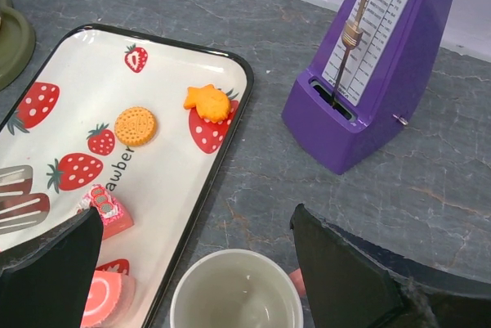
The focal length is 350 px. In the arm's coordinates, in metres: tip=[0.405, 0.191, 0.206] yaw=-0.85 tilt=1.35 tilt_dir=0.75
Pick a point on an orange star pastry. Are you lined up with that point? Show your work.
Orange star pastry: at (208, 102)
Where the gripper would land, going straight down: (213, 264)
Gap right in the image ~ -0.008 m
Gap up in the image ~ 0.191 m
Image right, in the arm's axes = (cos(yaw), sin(yaw)) = (cos(-0.85), sin(-0.85)) = (0.660, -0.751)
Image up, in the arm's axes = (-sin(yaw), cos(yaw)) = (0.751, 0.660)
Move = gap right * image right + gap up * image up = -0.008 * (0.660, -0.751) + 0.191 * (0.751, 0.660) = (0.138, 0.132) m
Target = tip + move = (0.405, 0.191) + (0.138, 0.132) = (0.543, 0.323) m
Distance to move = sqrt(0.138**2 + 0.132**2) = 0.191 m
Lined up (within 0.02 m)? 0.191 >= 0.02, so no
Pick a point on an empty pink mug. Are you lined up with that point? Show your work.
Empty pink mug: at (237, 313)
Where the gripper would land, going straight down: (213, 264)
Gap right in the image ~ 0.014 m
Gap up in the image ~ -0.025 m
Image right, in the arm's axes = (cos(yaw), sin(yaw)) = (cos(-0.85), sin(-0.85)) = (0.660, -0.751)
Image up, in the arm's axes = (-sin(yaw), cos(yaw)) = (0.751, 0.660)
Move = gap right * image right + gap up * image up = 0.014 * (0.660, -0.751) + (-0.025) * (0.751, 0.660) = (-0.010, -0.027) m
Target = tip + move = (0.405, 0.191) + (-0.010, -0.027) = (0.395, 0.164) m
Distance to move = sqrt((-0.010)**2 + (-0.027)**2) = 0.029 m
Lined up (within 0.02 m)? 0.029 >= 0.02, so no
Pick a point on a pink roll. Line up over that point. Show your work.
Pink roll: at (100, 298)
Where the gripper would land, going straight down: (213, 264)
Gap right in the image ~ -0.099 m
Gap up in the image ~ -0.013 m
Image right, in the arm's axes = (cos(yaw), sin(yaw)) = (cos(-0.85), sin(-0.85)) = (0.660, -0.751)
Image up, in the arm's axes = (-sin(yaw), cos(yaw)) = (0.751, 0.660)
Move = gap right * image right + gap up * image up = -0.099 * (0.660, -0.751) + (-0.013) * (0.751, 0.660) = (-0.075, 0.066) m
Target = tip + move = (0.405, 0.191) + (-0.075, 0.066) = (0.330, 0.257) m
Distance to move = sqrt((-0.075)**2 + 0.066**2) = 0.100 m
Lined up to begin with (within 0.02 m)? 0.100 >= 0.02, so no
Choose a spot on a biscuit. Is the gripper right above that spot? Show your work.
Biscuit: at (136, 126)
Where the gripper would land, going straight down: (213, 264)
Gap right in the image ~ -0.091 m
Gap up in the image ~ 0.173 m
Image right, in the arm's axes = (cos(yaw), sin(yaw)) = (cos(-0.85), sin(-0.85)) = (0.660, -0.751)
Image up, in the arm's axes = (-sin(yaw), cos(yaw)) = (0.751, 0.660)
Move = gap right * image right + gap up * image up = -0.091 * (0.660, -0.751) + 0.173 * (0.751, 0.660) = (0.070, 0.183) m
Target = tip + move = (0.405, 0.191) + (0.070, 0.183) = (0.475, 0.374) m
Distance to move = sqrt(0.070**2 + 0.183**2) = 0.196 m
Lined up (within 0.02 m)? 0.196 >= 0.02, so no
